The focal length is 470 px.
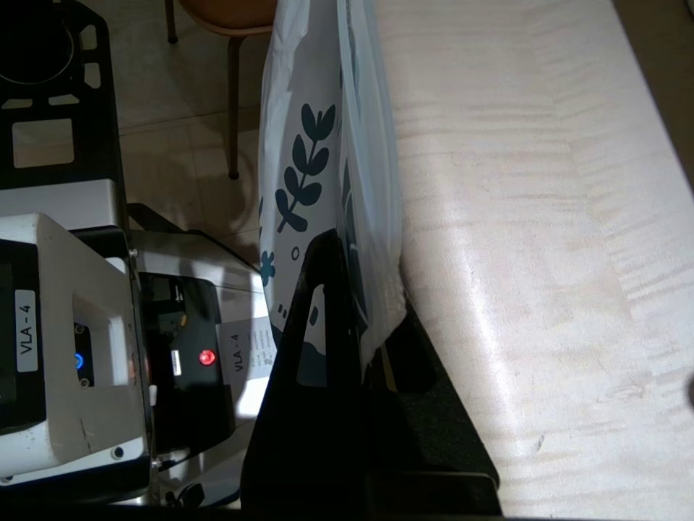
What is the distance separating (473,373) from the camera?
12.08 inches

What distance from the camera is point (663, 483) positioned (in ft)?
0.998

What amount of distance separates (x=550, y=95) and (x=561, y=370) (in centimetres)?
19.9

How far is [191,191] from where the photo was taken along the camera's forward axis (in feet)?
3.653

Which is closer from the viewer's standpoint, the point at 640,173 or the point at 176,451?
the point at 640,173

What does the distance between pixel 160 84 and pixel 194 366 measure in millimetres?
800

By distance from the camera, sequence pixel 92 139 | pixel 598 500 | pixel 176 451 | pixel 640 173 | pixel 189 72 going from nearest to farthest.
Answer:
1. pixel 598 500
2. pixel 640 173
3. pixel 92 139
4. pixel 176 451
5. pixel 189 72

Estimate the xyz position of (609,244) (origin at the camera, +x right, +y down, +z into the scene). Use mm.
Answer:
(179, -11, 339)

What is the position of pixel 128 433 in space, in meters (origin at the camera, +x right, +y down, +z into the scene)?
(-0.183, 0.144, 0.373)

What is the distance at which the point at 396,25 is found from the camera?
35.7cm

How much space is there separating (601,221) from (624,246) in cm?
2.2

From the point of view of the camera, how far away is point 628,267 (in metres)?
0.337

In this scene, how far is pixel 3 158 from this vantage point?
466 millimetres

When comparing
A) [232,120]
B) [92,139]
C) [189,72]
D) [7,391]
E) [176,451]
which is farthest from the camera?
[189,72]

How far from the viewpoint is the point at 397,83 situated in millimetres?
341

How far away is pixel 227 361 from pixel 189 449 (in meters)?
0.146

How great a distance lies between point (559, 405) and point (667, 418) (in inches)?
2.82

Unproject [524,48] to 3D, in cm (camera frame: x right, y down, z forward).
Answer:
(13.3, -16.0, 36.6)

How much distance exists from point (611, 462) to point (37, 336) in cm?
33.8

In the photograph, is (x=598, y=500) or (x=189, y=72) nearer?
(x=598, y=500)

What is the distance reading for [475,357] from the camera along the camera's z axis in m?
0.308

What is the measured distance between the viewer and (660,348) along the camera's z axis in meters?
0.326

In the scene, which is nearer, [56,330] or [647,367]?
[56,330]
